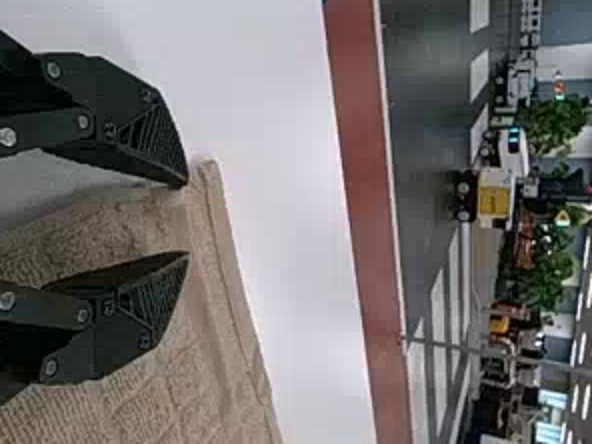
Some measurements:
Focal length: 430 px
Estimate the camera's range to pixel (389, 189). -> That's 120.5 in.
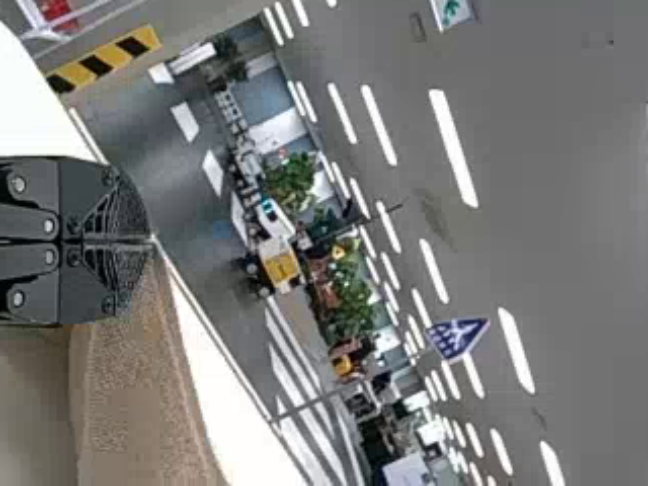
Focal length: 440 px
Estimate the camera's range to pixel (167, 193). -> That's 160.0 in.
